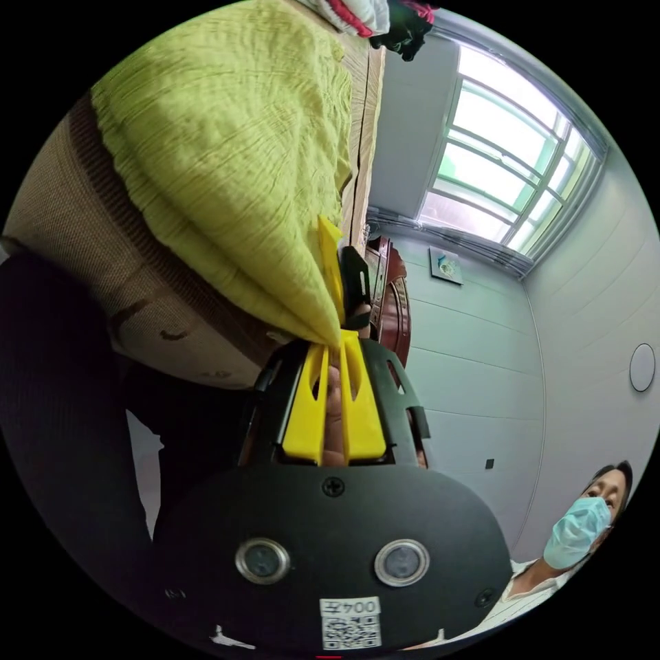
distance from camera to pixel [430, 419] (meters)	1.67
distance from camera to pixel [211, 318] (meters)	0.13
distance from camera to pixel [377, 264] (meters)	2.10
